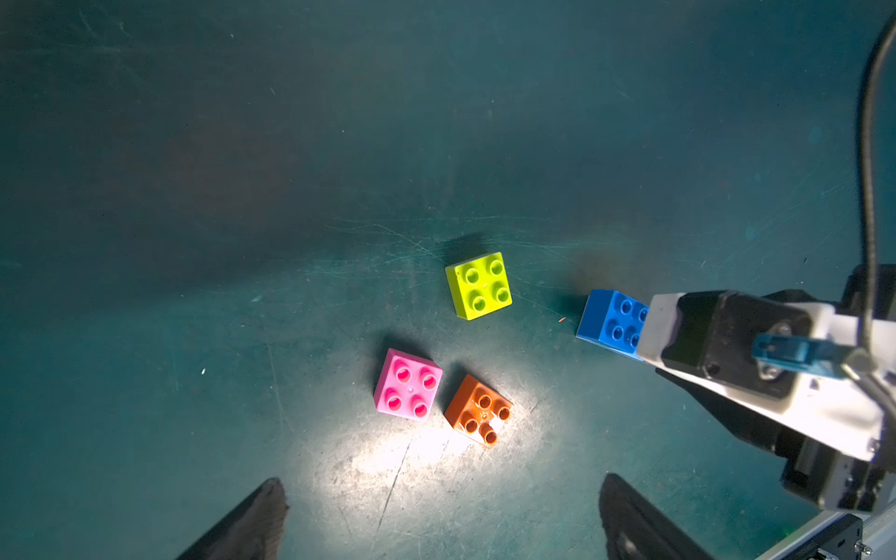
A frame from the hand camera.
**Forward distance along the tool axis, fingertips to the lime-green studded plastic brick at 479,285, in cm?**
10.5

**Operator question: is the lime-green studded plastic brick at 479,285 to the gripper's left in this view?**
no

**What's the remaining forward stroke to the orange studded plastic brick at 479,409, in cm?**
8.1

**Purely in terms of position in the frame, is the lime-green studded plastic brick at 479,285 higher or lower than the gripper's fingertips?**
higher

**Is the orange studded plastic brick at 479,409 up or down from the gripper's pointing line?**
down

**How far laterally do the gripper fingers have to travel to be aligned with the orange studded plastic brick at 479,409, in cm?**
right by 2.2

